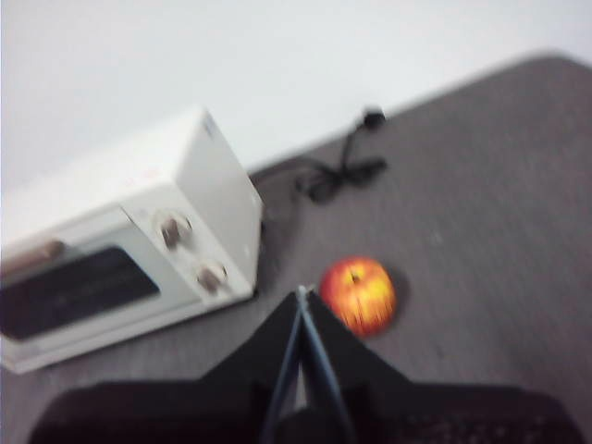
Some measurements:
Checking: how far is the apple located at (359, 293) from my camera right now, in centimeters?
38.8
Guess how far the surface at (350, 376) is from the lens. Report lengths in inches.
3.2
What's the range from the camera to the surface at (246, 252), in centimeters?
51.8
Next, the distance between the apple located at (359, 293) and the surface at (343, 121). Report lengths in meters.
0.485
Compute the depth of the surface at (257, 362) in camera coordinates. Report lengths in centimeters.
8.5
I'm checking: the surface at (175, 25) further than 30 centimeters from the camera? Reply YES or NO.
YES
